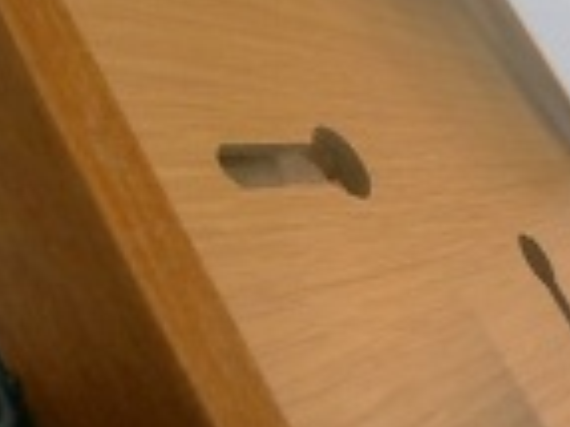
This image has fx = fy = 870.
the spot at pixel 352,281 depth (from camera) = 8.9 cm
camera-to-spot at pixel 209,209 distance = 7.9 cm
camera depth of the spot at pixel 372,353 = 8.4 cm
the spot at pixel 484,421 range from camera = 9.1 cm
camera-to-spot at pixel 504,309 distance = 11.2 cm
depth of the spot at pixel 73,369 = 6.8 cm
